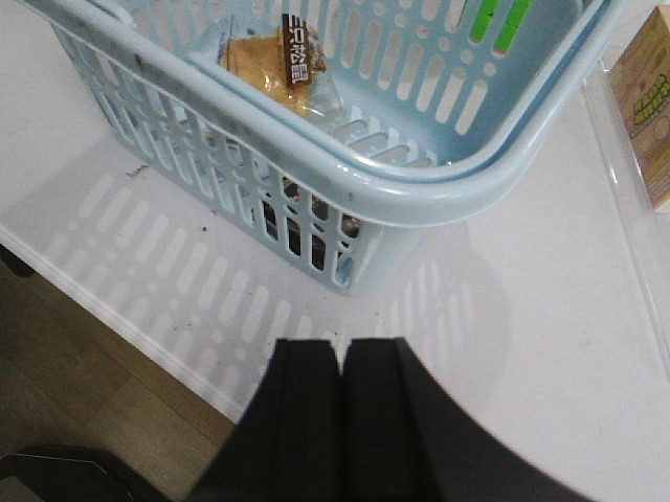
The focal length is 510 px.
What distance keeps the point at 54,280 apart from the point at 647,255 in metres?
0.448

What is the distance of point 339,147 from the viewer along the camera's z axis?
0.200m

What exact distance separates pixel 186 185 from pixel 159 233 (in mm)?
41

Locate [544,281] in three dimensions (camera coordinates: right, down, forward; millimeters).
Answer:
(163, 33, 397)

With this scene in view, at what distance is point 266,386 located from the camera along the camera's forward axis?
3.80 inches

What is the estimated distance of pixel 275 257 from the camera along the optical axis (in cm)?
38.6

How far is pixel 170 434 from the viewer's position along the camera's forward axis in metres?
1.046

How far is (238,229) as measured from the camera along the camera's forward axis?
393 millimetres

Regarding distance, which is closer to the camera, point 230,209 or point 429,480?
point 429,480

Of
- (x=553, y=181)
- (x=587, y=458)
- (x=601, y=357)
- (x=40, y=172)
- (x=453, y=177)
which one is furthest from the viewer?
(x=553, y=181)

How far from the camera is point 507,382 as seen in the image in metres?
0.357

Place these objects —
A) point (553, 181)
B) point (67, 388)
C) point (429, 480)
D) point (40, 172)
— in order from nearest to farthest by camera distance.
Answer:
point (429, 480), point (40, 172), point (553, 181), point (67, 388)

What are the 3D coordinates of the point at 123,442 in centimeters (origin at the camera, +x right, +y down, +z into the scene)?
(-41.4, 40.5, 103.1)

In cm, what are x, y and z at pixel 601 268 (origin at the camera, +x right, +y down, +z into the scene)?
(21.1, 2.3, 40.7)

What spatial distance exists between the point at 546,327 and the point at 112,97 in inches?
13.36

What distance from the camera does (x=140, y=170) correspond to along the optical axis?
1.346 ft

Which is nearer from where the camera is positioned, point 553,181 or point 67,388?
point 553,181

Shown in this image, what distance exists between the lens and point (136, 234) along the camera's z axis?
15.11 inches

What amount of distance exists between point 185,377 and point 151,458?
806mm

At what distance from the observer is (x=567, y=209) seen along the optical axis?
431 mm

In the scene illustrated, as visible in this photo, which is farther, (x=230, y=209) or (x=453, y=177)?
(x=230, y=209)

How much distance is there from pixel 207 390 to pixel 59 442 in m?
0.875

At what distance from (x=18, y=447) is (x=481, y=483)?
119.2 centimetres
